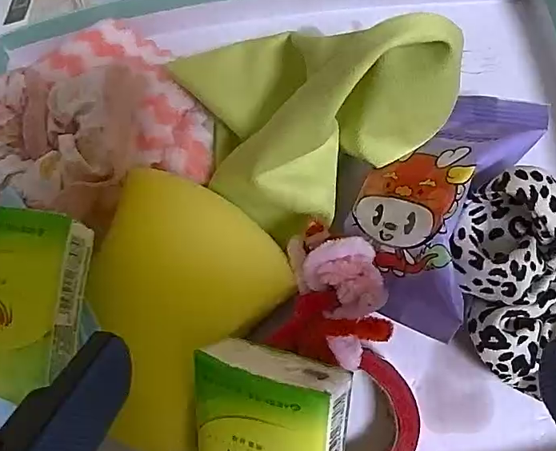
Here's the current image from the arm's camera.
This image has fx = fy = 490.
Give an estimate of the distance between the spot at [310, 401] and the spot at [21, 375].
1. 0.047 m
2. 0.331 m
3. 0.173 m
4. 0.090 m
4. 0.090 m

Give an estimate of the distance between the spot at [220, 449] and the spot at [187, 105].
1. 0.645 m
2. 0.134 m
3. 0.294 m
2. 0.134 m

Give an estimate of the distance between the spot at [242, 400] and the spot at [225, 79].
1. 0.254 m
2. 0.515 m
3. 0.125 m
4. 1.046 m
3. 0.125 m

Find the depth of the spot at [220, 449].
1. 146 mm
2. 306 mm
1. 146 mm

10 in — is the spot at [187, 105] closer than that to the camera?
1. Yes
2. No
1. Yes

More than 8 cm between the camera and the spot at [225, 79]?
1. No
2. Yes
2. Yes

